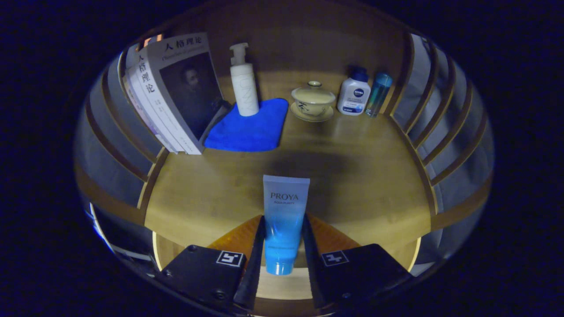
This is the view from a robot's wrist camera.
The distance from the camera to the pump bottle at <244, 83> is 214 mm.
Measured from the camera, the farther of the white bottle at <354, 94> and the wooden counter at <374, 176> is the white bottle.
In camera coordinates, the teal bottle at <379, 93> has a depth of 231 mm.
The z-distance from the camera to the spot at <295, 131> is 255 mm.
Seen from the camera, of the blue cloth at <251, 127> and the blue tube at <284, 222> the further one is the blue cloth.
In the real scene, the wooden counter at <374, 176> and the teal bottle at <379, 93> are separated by 216 mm, point to point.
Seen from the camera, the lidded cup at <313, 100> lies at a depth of 217 mm.
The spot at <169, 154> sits 231 mm from the camera.
